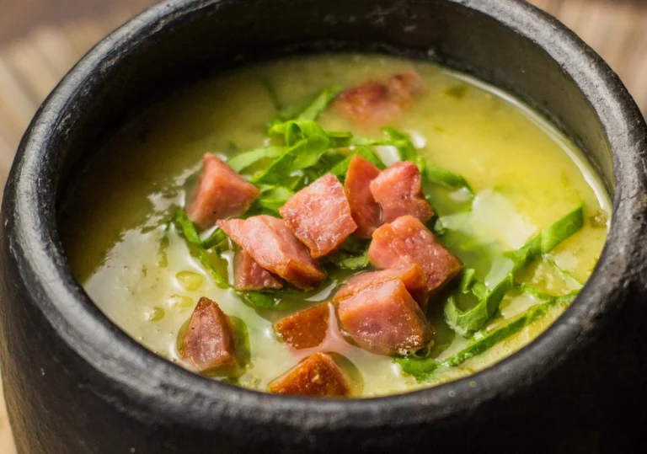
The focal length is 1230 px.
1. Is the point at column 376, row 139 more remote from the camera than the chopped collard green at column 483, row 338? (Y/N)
Y
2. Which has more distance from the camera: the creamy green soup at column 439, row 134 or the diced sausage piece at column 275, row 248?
the creamy green soup
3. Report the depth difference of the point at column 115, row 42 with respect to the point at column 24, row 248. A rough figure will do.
approx. 4 centimetres
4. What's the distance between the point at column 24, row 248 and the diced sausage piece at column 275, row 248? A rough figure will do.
approx. 5 centimetres
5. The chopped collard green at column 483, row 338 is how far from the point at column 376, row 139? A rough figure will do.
approx. 6 centimetres
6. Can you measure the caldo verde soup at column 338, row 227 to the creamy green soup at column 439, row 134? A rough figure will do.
approx. 5 centimetres
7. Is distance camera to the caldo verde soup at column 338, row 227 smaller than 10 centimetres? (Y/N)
N
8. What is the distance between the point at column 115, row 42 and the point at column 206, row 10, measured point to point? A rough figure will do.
approx. 3 centimetres
